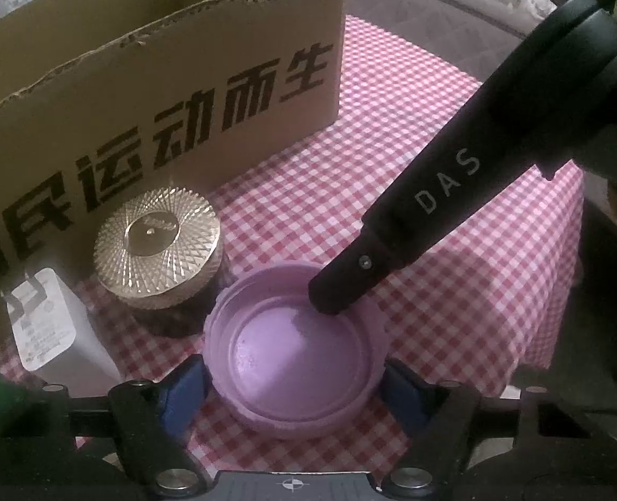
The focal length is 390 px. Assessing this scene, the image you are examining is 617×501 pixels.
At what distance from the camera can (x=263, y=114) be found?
0.701 ft

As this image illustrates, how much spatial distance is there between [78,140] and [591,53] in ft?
0.564

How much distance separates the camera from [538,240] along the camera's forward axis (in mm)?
204

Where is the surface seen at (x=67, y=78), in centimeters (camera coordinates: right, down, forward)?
(-9.0, -6.6, 12.0)

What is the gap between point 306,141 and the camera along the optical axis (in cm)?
25.3

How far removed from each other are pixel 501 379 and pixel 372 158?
14.9 cm

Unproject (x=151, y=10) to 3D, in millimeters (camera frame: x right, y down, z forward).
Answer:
(-143, -226, 302)

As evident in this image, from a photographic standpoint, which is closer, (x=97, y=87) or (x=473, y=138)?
(x=473, y=138)

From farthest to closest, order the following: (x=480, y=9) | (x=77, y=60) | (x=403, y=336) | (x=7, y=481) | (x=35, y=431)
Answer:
(x=480, y=9) > (x=403, y=336) > (x=77, y=60) > (x=35, y=431) > (x=7, y=481)

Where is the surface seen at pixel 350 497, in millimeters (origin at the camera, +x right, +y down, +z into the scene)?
(7, 41, 57)

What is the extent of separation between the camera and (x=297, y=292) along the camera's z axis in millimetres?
165

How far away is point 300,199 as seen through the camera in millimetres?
221

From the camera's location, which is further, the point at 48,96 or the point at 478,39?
the point at 478,39

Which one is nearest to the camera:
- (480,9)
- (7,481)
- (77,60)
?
(7,481)

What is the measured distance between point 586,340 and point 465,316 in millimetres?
738

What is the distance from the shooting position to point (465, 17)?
50.3cm

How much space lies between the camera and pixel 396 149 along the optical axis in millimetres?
248

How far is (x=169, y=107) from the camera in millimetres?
165

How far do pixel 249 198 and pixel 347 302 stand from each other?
102 millimetres

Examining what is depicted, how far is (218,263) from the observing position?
161 mm

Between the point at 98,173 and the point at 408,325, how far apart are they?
6.18 inches
